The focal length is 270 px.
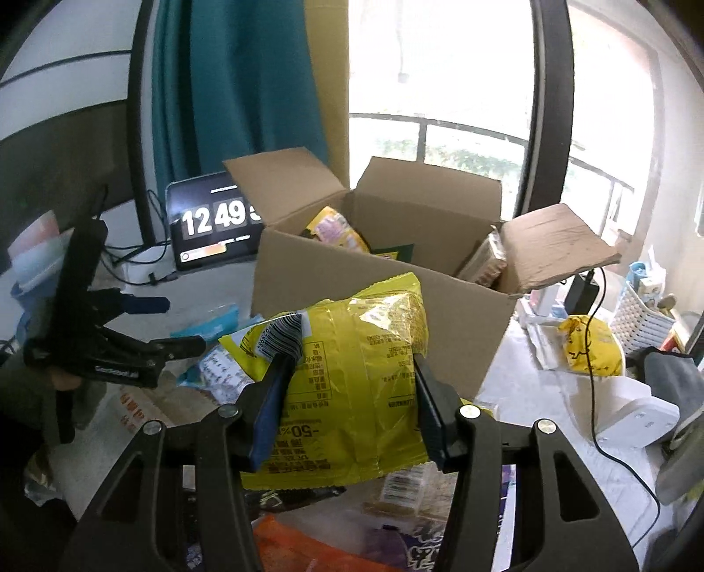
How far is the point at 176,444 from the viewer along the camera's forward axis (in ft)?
0.198

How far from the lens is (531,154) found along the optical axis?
0.384 m

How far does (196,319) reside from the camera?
343 millimetres

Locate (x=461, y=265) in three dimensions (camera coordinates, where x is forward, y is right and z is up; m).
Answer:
(0.443, 0.196, 0.042)

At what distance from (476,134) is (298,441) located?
1953 millimetres

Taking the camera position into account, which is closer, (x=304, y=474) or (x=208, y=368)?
(x=304, y=474)

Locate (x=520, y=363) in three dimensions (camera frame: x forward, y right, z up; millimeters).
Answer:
(301, 230, -98)

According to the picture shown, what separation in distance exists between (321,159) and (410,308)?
43.7 centimetres

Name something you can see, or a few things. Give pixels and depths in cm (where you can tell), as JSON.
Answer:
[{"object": "open cardboard box", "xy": [456, 323], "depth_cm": 22.2}, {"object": "yellow snack bag", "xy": [352, 405], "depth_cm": 9.3}, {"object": "round yellow pack", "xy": [594, 348]}, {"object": "white basket", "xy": [643, 313]}]

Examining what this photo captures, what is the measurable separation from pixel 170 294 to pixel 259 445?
16.40 inches

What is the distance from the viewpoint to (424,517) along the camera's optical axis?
121 mm

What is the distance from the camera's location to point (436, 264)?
461mm

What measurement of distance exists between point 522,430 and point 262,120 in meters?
0.561

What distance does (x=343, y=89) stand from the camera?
0.383 meters

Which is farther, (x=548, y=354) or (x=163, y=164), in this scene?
(x=163, y=164)

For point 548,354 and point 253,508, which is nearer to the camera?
point 253,508

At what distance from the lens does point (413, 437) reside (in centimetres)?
9.4

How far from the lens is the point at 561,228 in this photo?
0.253 meters
